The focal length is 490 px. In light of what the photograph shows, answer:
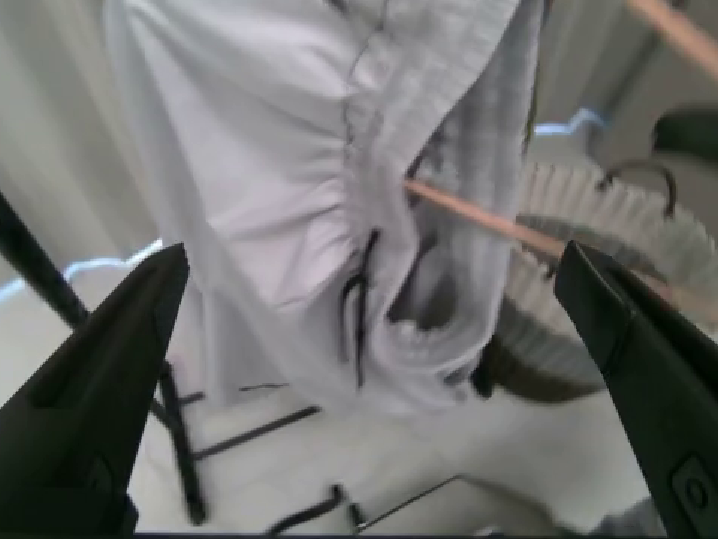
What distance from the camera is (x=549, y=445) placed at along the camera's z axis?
1155mm

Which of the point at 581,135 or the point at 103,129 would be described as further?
the point at 581,135

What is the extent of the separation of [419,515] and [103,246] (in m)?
1.10

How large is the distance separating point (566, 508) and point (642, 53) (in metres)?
1.37

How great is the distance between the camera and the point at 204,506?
3.365 ft

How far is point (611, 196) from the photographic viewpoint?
1.07m

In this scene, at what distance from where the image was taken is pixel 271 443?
3.691ft

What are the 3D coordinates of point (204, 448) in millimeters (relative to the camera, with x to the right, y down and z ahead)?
(-361, 417, 1110)

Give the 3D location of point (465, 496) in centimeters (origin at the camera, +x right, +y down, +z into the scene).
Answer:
(18.9, 40.2, 86.6)

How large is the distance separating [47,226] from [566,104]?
5.663ft

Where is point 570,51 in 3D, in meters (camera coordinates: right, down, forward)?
(0.670, -0.691, 1.569)

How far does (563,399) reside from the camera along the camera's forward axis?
1141 millimetres

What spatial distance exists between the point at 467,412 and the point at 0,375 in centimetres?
118.7

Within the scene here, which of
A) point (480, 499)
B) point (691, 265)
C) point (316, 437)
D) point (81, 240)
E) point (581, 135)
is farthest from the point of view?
point (581, 135)

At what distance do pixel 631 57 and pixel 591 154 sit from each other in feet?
1.15

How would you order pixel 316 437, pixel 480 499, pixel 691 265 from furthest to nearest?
pixel 316 437 → pixel 691 265 → pixel 480 499

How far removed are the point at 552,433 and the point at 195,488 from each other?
32.78 inches

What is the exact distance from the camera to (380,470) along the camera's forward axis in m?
1.10

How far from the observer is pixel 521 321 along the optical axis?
997mm

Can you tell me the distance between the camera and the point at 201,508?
101.9 cm

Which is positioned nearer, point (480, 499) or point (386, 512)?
point (480, 499)

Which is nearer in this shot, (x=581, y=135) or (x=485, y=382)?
(x=485, y=382)

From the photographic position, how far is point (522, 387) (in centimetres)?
115.2
